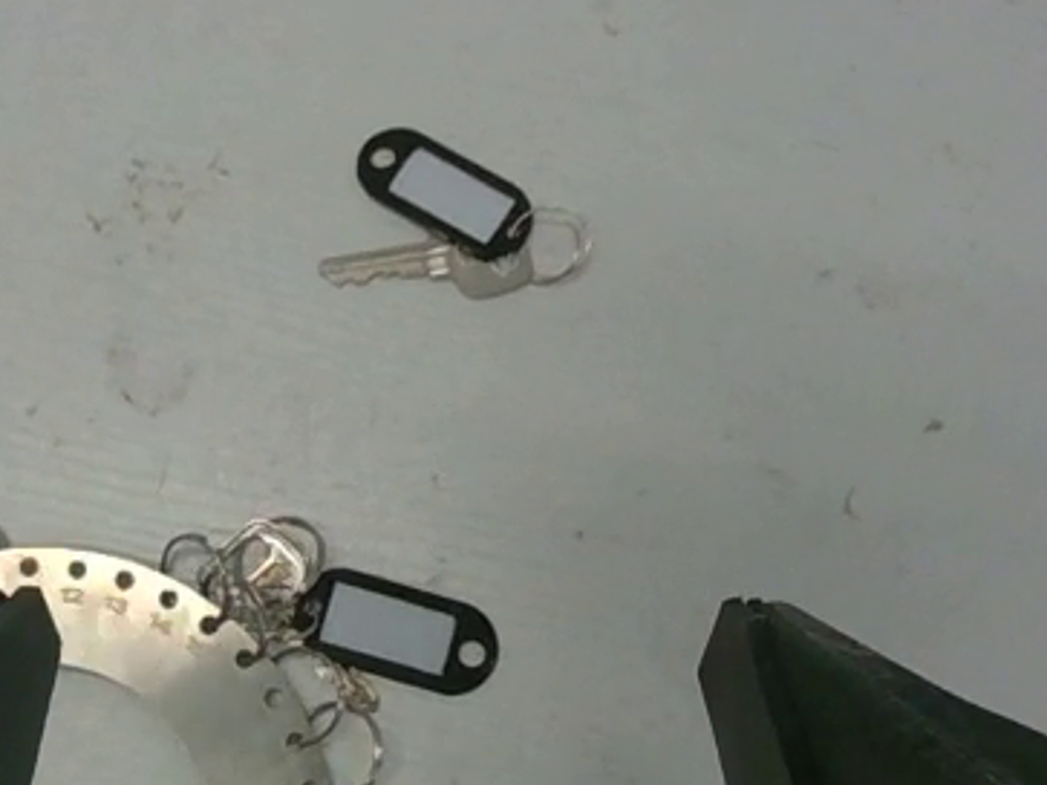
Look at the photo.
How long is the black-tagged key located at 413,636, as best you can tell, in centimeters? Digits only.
4.8
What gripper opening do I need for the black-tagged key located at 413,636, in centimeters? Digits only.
2.2
